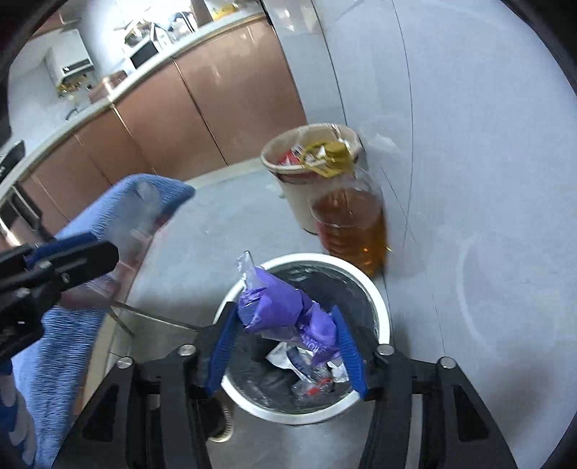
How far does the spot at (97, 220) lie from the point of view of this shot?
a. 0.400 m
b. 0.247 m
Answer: b.
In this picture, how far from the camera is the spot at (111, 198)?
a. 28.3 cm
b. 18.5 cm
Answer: a.
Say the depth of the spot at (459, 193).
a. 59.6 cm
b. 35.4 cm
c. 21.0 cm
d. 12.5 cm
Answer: d.
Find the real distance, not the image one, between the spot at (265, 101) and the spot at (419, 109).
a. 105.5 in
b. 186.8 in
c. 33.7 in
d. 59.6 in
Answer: c.
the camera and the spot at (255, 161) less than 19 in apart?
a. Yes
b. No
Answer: b.
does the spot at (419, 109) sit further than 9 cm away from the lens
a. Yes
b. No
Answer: a.
